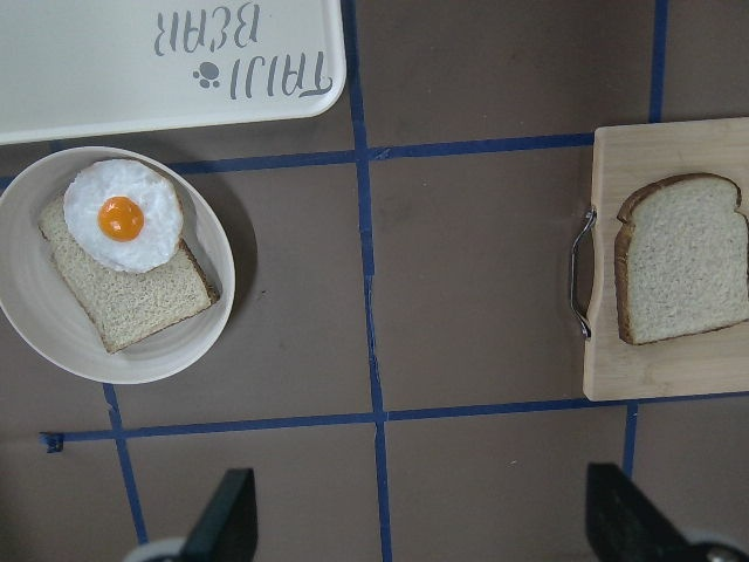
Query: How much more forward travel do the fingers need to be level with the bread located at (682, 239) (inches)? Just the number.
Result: 11.3
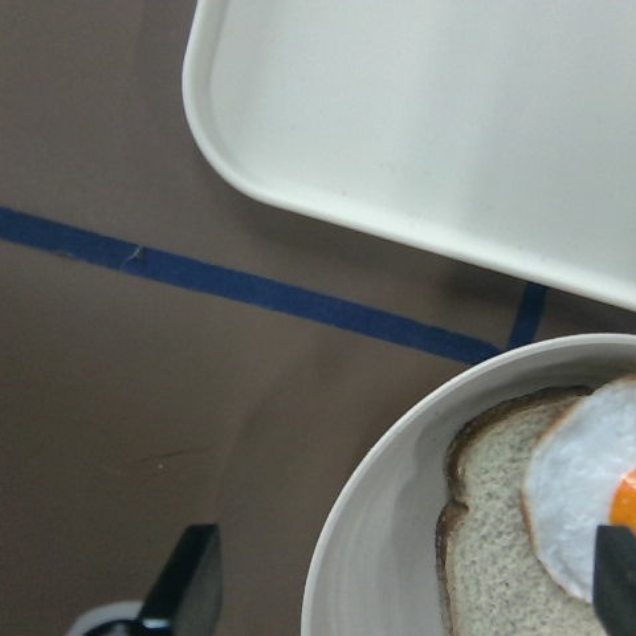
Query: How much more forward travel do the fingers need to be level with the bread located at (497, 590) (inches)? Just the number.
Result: 2.3
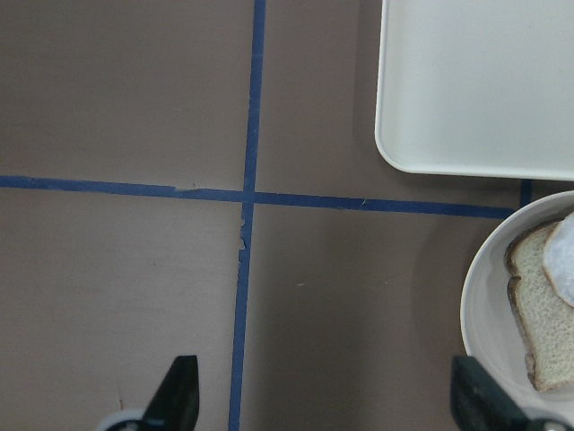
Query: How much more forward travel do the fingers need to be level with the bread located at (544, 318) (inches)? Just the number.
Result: 7.2
